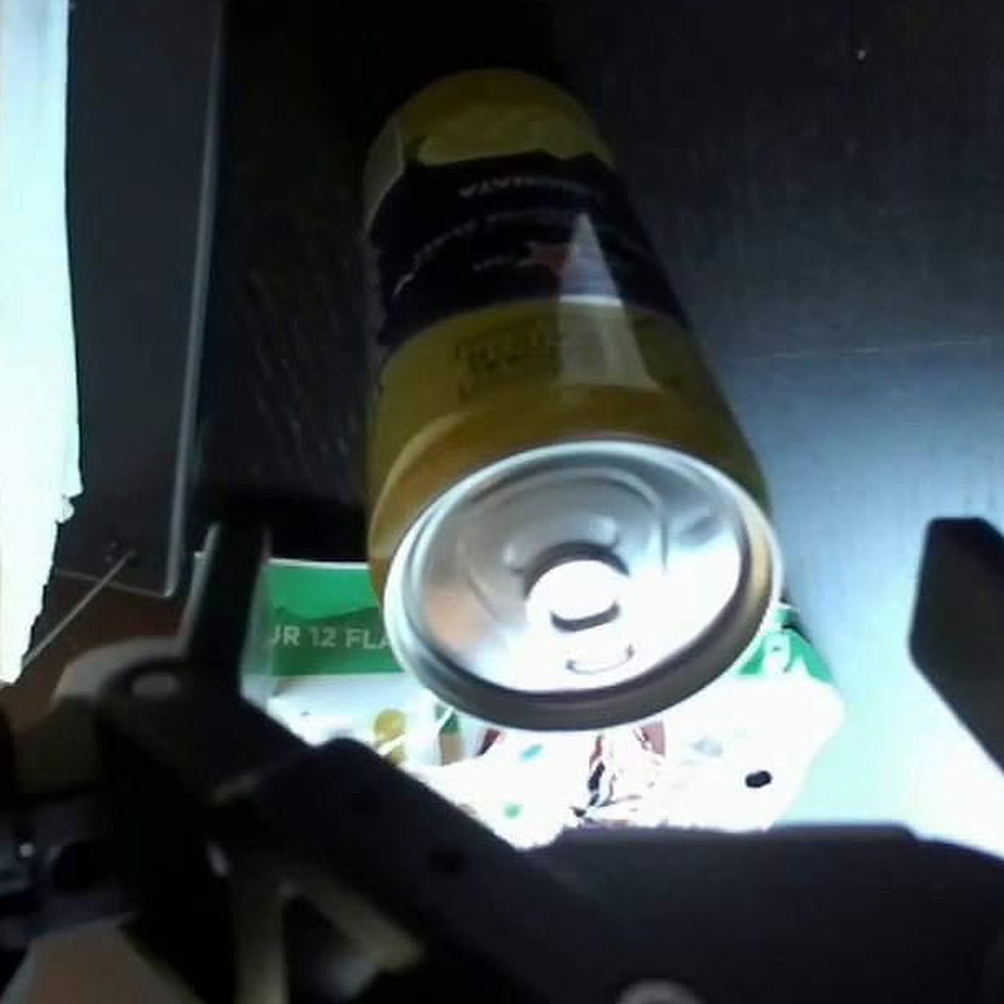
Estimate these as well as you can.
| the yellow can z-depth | 0.160 m |
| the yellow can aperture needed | 0.050 m |
